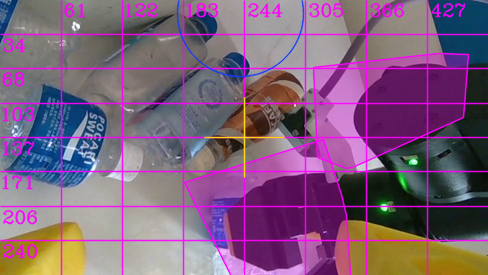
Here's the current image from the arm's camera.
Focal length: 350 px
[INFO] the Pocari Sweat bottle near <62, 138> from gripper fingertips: 156 mm
